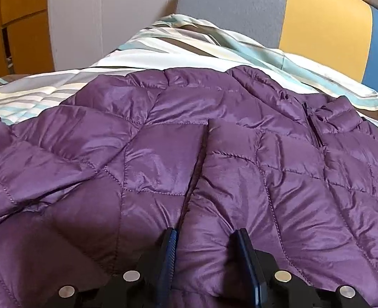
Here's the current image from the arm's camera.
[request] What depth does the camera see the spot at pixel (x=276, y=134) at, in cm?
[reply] Depth: 18.6 centimeters.
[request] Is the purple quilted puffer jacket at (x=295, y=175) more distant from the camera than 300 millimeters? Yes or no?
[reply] No.
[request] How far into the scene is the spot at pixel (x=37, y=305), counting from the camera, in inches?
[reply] About 2.6 inches from the camera.
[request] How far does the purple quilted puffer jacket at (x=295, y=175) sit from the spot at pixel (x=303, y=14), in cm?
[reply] Straight line: 76.9 centimeters.
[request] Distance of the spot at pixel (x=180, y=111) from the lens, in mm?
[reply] It's roughly 185 millimeters from the lens.
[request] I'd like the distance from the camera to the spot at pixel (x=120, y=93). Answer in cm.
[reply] That's 18.8 centimeters.
